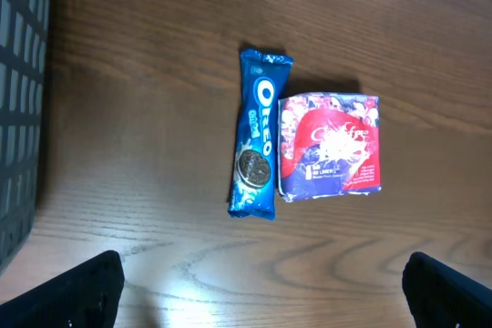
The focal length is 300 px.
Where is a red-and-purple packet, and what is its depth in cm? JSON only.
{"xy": [328, 121], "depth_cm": 33.7}
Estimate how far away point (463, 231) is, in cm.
51.4
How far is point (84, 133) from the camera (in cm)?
30.8
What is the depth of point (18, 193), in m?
0.24
